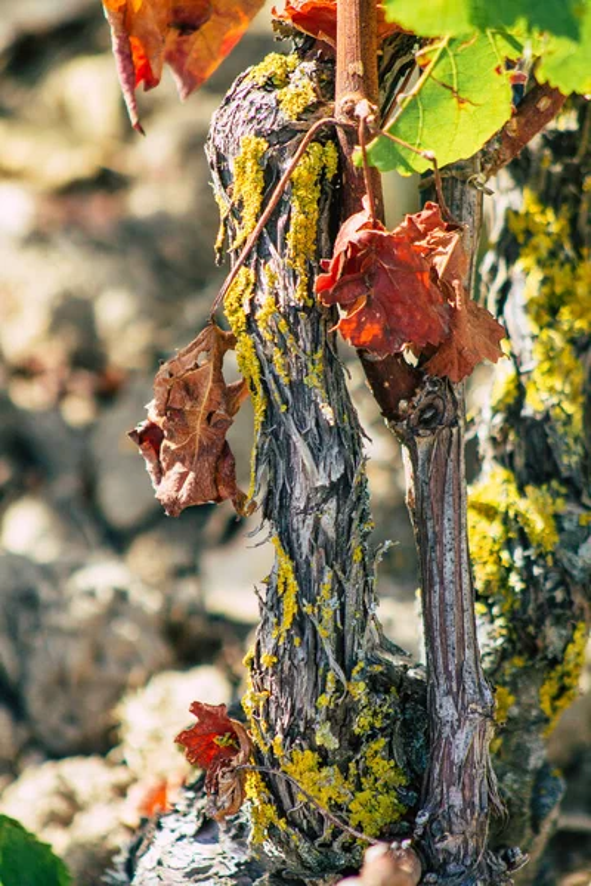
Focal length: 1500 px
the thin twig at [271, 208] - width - 0.3 centimetres
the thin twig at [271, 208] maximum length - 9.3 centimetres
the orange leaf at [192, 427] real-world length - 8.2 centimetres
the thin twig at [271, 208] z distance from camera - 61.0 centimetres
